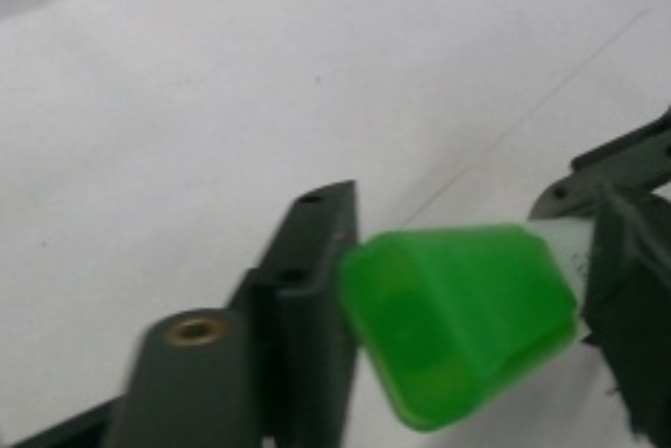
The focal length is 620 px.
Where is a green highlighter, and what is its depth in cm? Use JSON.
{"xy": [458, 295], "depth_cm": 9.1}
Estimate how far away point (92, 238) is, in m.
0.163
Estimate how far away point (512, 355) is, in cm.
9.4
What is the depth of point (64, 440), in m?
0.068
